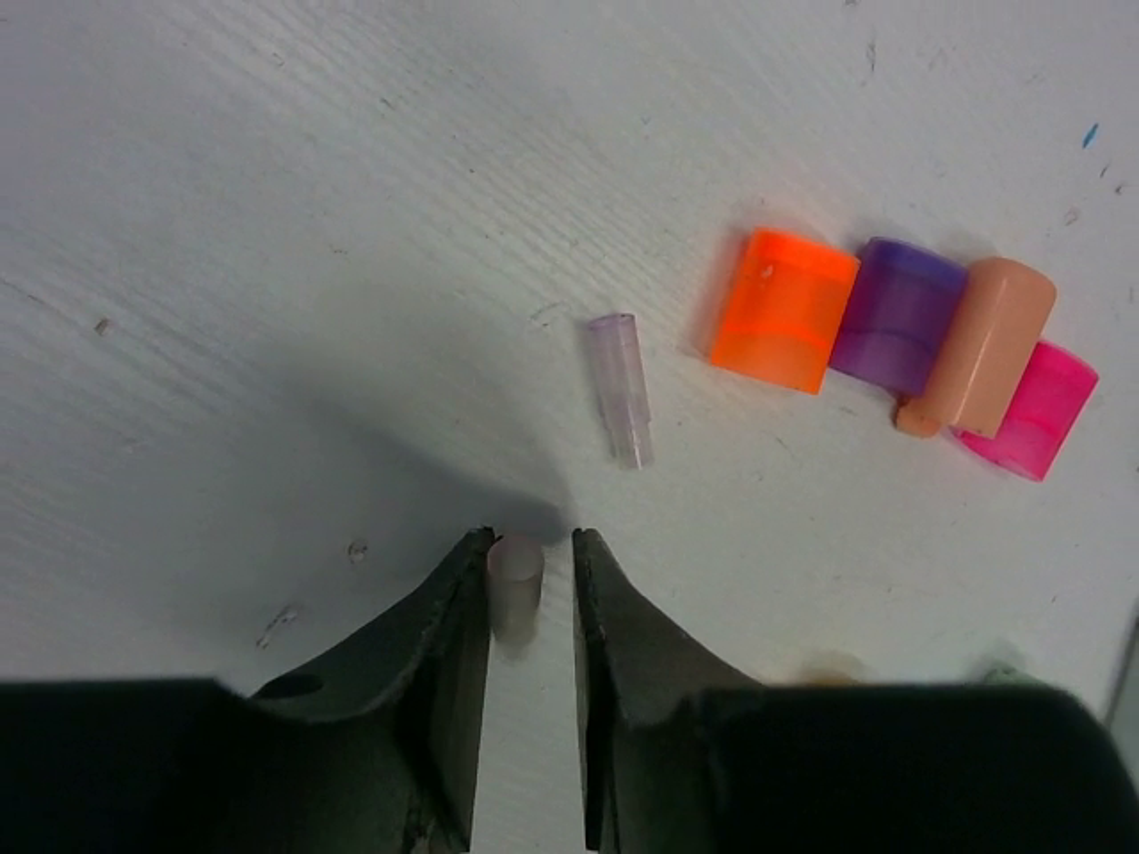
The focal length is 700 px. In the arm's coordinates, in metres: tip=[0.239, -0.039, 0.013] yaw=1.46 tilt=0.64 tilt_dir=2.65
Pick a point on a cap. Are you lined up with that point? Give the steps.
Cap: pixel (792, 283)
Going straight down, the gripper lands at: (539, 542)
Error right in the image ~ 0.051 m
Error up in the image ~ 0.055 m
Image right, in the arm's axes = (cos(yaw), sin(yaw)) = (cos(1.46), sin(1.46)) = (0.111, 0.994)
Image up, in the arm's axes = (-sin(yaw), cos(yaw)) = (-0.994, 0.111)
Move = error right * image right + error up * image up = 0.051 * (0.111, 0.994) + 0.055 * (-0.994, 0.111) = (-0.049, 0.057) m
New position = tip + move = (0.239, -0.039) + (-0.049, 0.057) = (0.190, 0.018) m
Distance to move = sqrt((-0.049)**2 + 0.057**2) = 0.075 m
Lined up (within 0.02 m)? 0.075 >= 0.02, so no
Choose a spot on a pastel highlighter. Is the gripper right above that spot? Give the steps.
Pastel highlighter: pixel (1006, 303)
Going straight down, the gripper lands at: (539, 542)
Error right in the image ~ 0.105 m
Error up in the image ~ 0.051 m
Image right, in the arm's axes = (cos(yaw), sin(yaw)) = (cos(1.46), sin(1.46)) = (0.111, 0.994)
Image up, in the arm's axes = (-sin(yaw), cos(yaw)) = (-0.994, 0.111)
Move = error right * image right + error up * image up = 0.105 * (0.111, 0.994) + 0.051 * (-0.994, 0.111) = (-0.039, 0.110) m
New position = tip + move = (0.239, -0.039) + (-0.039, 0.110) = (0.200, 0.071) m
Distance to move = sqrt((-0.039)**2 + 0.110**2) = 0.117 m
Lined up (within 0.02 m)? 0.117 >= 0.02, so no
